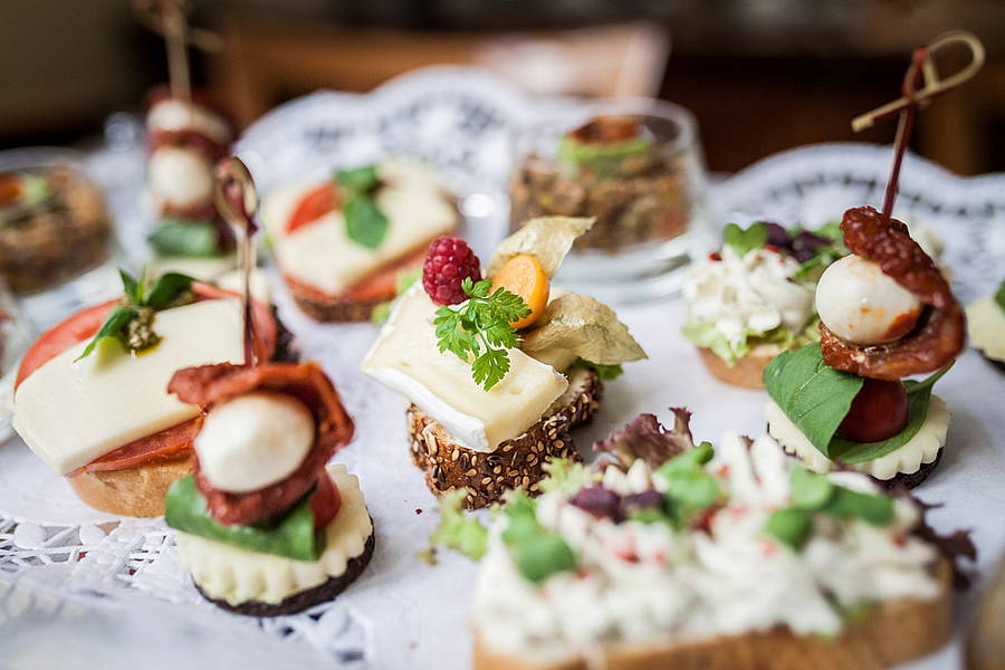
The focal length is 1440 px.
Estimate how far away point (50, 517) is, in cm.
34.9
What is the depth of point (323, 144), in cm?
53.2
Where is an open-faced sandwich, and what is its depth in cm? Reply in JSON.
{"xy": [497, 360], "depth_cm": 32.4}
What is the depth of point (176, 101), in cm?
46.4
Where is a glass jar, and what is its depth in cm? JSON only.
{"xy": [616, 192], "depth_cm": 41.8}
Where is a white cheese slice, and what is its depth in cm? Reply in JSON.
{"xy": [121, 386], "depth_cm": 34.5}
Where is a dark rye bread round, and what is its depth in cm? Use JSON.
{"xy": [509, 452], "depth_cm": 33.2}
